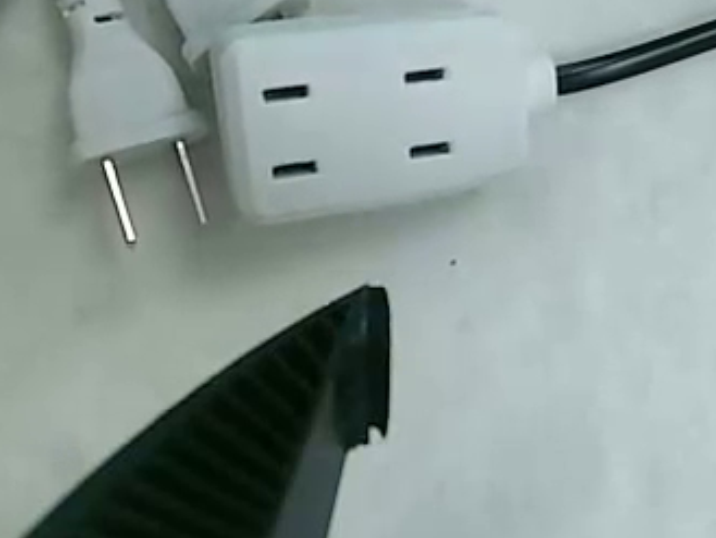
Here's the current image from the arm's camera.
Estimate how far the spot at (268, 504) lies from the spot at (144, 534) in the physical scene. Reply in plain English. Answer: Best guess: 0.4 inches.
Estimate how far the spot at (695, 59) lies from the spot at (5, 188) in the physical scene. Reply in plain English. Answer: Best guess: 5.1 inches.
Estimate how far the spot at (497, 247) lies from the spot at (510, 127) in the physical scene. Reply in plain English. Answer: Best guess: 1.2 inches.
